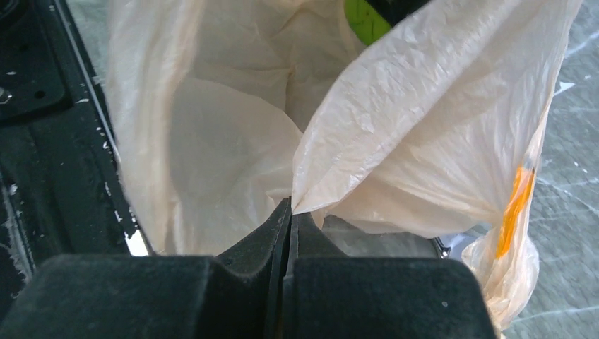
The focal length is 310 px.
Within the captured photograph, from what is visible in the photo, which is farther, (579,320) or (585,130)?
(585,130)

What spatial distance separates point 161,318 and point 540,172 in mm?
346

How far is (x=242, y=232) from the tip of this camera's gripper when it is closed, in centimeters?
7.6

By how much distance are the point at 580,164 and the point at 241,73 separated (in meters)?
0.334

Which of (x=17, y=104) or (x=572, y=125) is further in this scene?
(x=572, y=125)

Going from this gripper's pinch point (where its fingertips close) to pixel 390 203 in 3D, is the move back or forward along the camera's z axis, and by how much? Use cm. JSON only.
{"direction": "forward", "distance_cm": 4.3}

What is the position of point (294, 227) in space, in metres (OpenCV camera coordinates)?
(-0.004, 0.020, 0.104)

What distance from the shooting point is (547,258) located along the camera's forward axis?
0.257m

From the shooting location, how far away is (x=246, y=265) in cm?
7.3

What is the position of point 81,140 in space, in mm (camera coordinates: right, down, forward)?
(-156, -20, 212)

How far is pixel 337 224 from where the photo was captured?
23.1 centimetres

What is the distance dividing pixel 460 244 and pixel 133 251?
0.236 m

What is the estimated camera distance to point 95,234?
7.70 inches

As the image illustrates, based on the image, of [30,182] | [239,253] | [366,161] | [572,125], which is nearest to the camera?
[239,253]

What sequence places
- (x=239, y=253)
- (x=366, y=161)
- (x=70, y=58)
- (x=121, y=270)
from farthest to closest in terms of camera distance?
1. (x=70, y=58)
2. (x=366, y=161)
3. (x=239, y=253)
4. (x=121, y=270)

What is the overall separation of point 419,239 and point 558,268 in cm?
12.9

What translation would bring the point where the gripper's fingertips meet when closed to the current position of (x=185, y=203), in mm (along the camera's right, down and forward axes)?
(-76, 5, 59)

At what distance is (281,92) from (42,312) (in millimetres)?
237

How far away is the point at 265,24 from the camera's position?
0.259 meters

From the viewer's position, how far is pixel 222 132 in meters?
0.234

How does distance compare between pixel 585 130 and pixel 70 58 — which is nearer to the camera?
pixel 70 58

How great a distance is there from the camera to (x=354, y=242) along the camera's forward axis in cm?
22.9

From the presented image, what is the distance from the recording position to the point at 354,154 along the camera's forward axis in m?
0.138

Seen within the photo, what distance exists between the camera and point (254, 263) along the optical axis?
0.239 ft

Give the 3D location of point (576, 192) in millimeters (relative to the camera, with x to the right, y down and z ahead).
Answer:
(255, 23, 285)

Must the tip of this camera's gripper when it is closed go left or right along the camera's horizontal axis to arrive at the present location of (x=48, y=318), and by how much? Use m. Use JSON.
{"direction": "left", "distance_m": 0.019}

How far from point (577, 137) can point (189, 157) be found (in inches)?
14.57
